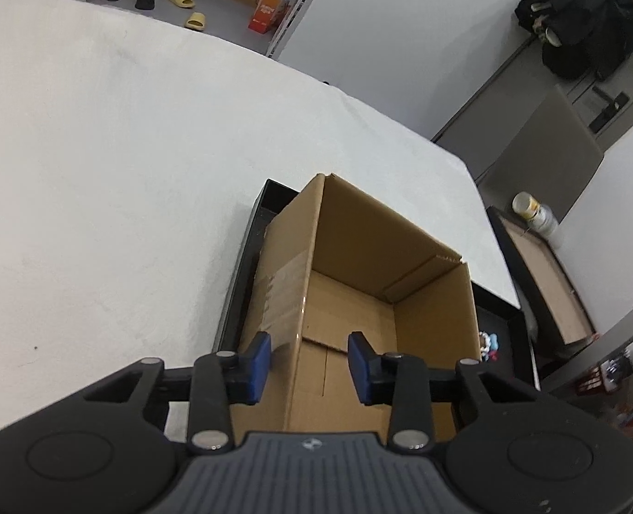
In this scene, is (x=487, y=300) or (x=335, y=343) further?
(x=487, y=300)

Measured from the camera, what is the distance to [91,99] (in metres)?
0.307

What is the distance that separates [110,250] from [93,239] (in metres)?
0.018

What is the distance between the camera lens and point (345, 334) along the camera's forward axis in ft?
0.938

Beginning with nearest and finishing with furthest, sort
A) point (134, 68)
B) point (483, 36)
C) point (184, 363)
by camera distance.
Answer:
point (184, 363), point (134, 68), point (483, 36)

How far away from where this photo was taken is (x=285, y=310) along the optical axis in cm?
17.7

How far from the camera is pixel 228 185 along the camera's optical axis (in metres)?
0.342

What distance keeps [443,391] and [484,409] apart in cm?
2.7

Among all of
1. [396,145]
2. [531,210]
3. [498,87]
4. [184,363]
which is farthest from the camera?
[498,87]

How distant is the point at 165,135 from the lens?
1.097 feet

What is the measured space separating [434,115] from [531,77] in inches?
22.14

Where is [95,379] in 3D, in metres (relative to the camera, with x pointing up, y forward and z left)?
(-0.080, 0.182, 0.145)

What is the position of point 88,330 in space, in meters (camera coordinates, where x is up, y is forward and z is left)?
(-0.050, 0.197, 0.157)

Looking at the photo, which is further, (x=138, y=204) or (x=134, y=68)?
(x=134, y=68)

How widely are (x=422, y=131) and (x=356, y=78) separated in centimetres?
45.8

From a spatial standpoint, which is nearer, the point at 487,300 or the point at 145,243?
the point at 145,243

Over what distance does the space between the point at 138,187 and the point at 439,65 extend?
61.24 inches

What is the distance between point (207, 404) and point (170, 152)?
318 millimetres

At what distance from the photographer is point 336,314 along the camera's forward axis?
29.4 centimetres

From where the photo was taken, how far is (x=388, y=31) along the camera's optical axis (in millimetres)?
1258

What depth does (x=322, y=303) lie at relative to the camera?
29.2 centimetres

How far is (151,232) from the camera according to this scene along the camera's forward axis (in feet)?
0.876

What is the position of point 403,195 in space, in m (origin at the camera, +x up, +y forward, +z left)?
(0.094, 0.513, -0.134)
